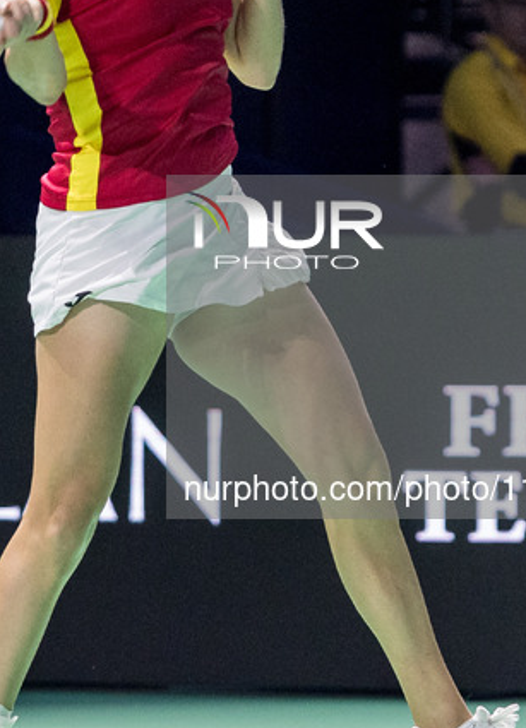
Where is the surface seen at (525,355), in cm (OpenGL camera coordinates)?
(60, 2, -1037)

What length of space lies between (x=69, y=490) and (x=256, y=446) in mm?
3650

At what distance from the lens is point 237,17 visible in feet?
23.8

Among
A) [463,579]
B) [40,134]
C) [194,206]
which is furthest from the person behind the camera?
[40,134]

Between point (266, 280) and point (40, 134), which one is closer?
point (266, 280)

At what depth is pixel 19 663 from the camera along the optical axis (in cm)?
686

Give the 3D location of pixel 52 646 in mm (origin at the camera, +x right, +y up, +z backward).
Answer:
(-497, -667, -10636)

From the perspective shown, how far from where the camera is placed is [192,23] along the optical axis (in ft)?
22.6

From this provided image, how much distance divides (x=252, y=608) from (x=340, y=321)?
71 cm

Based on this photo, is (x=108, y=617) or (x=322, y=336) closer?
(x=322, y=336)

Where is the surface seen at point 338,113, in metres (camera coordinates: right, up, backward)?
(0.24, 0.79, -14.20)

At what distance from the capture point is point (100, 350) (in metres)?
6.79

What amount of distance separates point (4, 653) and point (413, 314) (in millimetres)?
3720

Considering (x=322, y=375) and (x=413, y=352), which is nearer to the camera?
(x=322, y=375)

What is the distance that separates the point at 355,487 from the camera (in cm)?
686

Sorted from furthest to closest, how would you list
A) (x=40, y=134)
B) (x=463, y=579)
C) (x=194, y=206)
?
(x=40, y=134) → (x=463, y=579) → (x=194, y=206)

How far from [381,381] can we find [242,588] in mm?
585

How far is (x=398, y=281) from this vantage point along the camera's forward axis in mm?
10437

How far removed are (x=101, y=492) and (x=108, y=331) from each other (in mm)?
261

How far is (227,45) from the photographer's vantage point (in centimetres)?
728

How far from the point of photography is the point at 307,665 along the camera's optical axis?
1054 cm

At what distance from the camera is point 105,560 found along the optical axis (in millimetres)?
10575

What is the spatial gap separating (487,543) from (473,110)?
3496 millimetres
